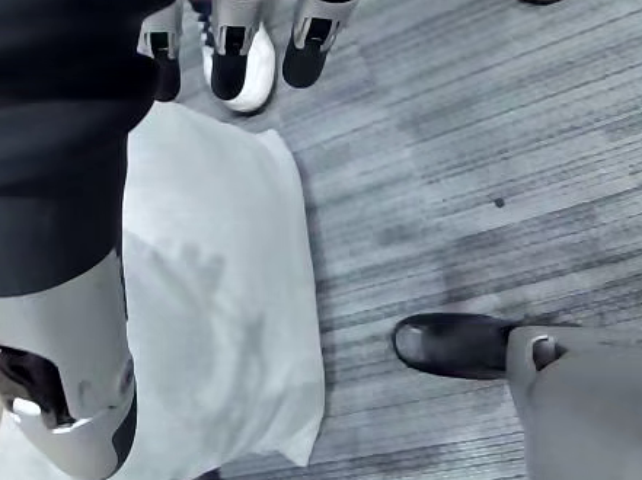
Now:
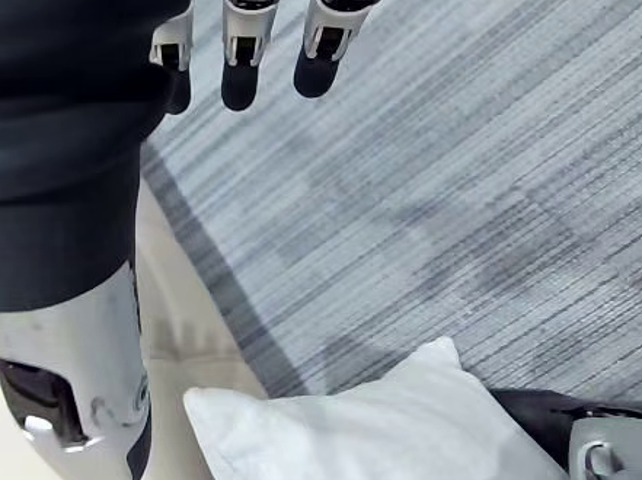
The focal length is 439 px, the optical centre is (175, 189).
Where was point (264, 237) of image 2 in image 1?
hidden
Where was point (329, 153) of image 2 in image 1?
out of view
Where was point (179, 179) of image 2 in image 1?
out of view
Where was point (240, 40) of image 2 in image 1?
on the gripper
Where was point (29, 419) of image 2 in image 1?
on the gripper
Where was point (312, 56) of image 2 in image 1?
on the gripper
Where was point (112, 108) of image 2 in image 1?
on the gripper
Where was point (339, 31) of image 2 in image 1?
on the gripper
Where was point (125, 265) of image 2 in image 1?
on the gripper
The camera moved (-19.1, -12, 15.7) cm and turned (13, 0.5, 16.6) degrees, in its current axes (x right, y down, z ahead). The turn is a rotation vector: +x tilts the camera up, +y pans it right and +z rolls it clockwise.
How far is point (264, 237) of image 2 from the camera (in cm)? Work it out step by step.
Same point in image 1: hidden, so can't triangulate
Depth by eye ≈ 63.8 cm
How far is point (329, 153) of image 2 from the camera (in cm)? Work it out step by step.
Same point in image 1: out of view, so can't triangulate
Depth by eye ≈ 63.1 cm
